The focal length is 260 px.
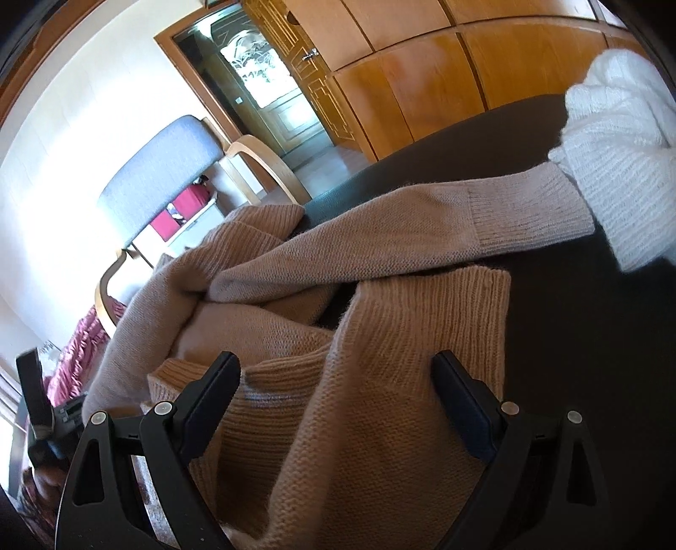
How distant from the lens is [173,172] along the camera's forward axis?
25.34 inches

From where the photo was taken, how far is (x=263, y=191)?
8.060ft

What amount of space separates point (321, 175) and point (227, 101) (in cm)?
195.8

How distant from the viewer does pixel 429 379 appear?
102mm

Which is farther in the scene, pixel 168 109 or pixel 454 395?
pixel 168 109

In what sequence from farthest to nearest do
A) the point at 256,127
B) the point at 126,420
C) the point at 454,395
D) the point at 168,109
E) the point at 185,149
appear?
the point at 256,127
the point at 168,109
the point at 185,149
the point at 454,395
the point at 126,420

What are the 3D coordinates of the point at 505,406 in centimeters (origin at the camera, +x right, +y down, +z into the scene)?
(5.6, 3.9, 6.4)

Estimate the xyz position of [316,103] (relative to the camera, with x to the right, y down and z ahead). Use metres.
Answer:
(-0.163, -1.805, 2.137)

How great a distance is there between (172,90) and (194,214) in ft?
4.178

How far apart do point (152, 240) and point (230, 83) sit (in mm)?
2275

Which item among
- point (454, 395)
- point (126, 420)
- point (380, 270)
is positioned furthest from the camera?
point (380, 270)

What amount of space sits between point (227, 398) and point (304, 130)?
11.947 ft

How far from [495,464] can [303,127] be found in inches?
144.89

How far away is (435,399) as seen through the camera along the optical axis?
0.095m

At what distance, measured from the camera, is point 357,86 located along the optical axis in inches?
36.92

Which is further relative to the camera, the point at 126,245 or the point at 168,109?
the point at 168,109

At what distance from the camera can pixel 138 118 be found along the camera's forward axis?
1516 millimetres

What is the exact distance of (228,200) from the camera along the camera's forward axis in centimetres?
233.1

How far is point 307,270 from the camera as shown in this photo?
15.6 cm

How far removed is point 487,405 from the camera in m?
0.066

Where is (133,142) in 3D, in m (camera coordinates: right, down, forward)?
(-1.851, -1.325, 1.617)

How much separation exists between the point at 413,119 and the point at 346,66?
420 mm

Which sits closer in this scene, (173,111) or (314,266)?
(314,266)
